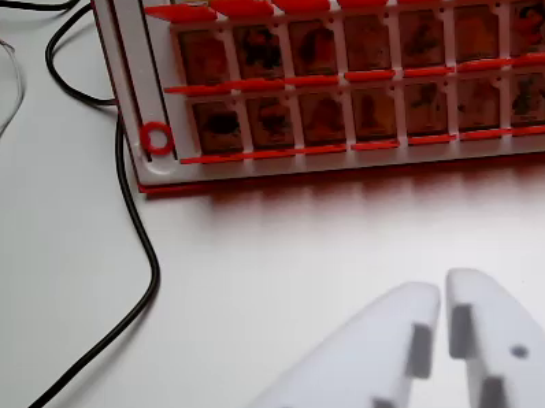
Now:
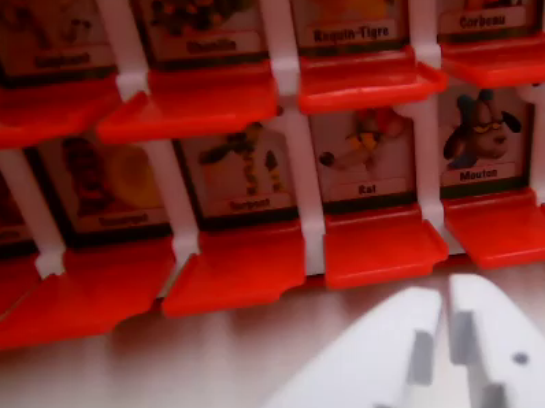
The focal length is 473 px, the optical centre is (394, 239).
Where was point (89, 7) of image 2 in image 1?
[383, 46]
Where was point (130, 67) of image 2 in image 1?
[395, 66]
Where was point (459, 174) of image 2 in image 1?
[519, 117]
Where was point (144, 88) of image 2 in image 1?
[400, 72]
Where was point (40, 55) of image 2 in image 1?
[362, 62]
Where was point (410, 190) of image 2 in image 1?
[496, 124]
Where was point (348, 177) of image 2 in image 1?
[469, 116]
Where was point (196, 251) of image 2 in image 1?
[405, 142]
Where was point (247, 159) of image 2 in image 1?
[428, 106]
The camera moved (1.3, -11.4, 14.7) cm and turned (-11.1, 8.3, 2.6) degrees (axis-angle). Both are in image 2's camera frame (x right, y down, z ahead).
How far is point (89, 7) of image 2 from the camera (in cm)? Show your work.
Same point in image 1: (383, 46)
Lens distortion: small
With the camera's turn undone = (383, 46) rotated by (11.1, -8.3, -2.6) degrees = (296, -74)
Disparity in x = 296 − 89 = 207 px
Pixels from centre = 296 − 394 = -98 px
Depth = (focal length × move right − pixels from centre × move ahead) / disparity = (473 × 1.3 − (-98) × 14.7) / 207 = (614.9 − (-1440.6)) / 207 = 2055.5 / 207 = 9.9 cm
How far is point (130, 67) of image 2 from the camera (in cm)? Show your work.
Same point in image 1: (395, 66)
Lens distortion: small
With the camera's turn undone = (395, 66) rotated by (11.1, -8.3, -2.6) degrees = (311, -49)
Disparity in x = 311 − 130 = 181 px
Pixels from centre = 311 − 394 = -83 px
Depth = (focal length × move right − pixels from centre × move ahead) / disparity = (473 × 1.3 − (-83) × 14.7) / 181 = (614.9 − (-1220.1)) / 181 = 1835 / 181 = 10.1 cm
